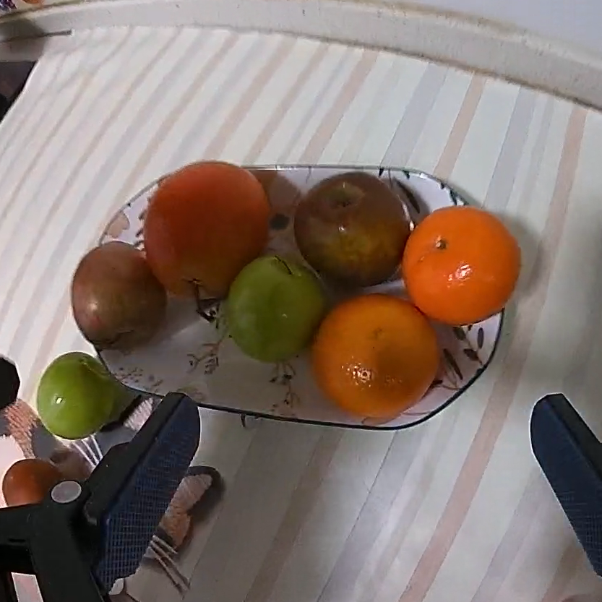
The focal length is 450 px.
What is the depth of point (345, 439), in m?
0.248
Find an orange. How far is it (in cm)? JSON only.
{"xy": [376, 350], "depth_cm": 20.5}
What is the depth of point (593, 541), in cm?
7.2
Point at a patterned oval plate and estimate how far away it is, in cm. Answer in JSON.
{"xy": [191, 357], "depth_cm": 26.7}
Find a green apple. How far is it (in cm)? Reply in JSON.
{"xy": [276, 304], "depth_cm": 21.9}
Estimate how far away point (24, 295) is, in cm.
31.1
